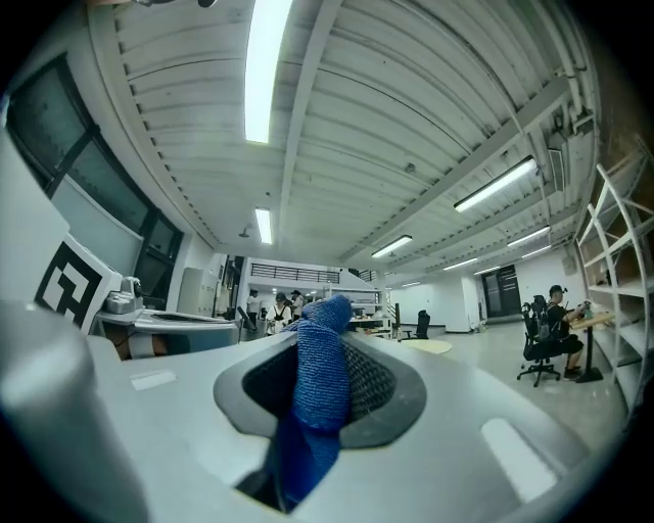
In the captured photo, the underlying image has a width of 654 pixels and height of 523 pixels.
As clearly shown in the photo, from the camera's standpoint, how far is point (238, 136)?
46.82 inches

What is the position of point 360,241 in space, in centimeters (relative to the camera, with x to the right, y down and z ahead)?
(81.8, -34.8, 355.0)

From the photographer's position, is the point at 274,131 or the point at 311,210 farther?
the point at 311,210

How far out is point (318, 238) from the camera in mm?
3464

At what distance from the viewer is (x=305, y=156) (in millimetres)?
1504

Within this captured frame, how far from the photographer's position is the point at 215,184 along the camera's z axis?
5.861 ft

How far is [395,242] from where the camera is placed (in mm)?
2742

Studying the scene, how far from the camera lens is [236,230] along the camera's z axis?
10.124 feet

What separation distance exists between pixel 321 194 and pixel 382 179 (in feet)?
2.821

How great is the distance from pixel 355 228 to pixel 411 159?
1690 mm

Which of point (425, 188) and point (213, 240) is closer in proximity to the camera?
point (425, 188)

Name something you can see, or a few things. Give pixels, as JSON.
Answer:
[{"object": "cloth", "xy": [319, 381]}]

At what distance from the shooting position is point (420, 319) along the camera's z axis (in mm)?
3069

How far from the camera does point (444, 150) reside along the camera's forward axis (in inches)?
48.49

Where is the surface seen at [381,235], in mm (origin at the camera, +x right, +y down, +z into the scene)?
(1096, -408, 2877)

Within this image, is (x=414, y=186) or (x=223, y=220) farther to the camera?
(x=223, y=220)

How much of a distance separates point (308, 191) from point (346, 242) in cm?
186.3

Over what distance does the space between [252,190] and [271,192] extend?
0.272m
